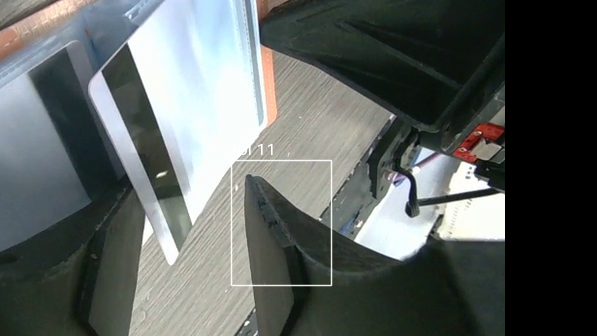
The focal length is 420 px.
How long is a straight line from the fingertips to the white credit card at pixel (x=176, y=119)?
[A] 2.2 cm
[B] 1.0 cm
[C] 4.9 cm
[A] 2.2 cm
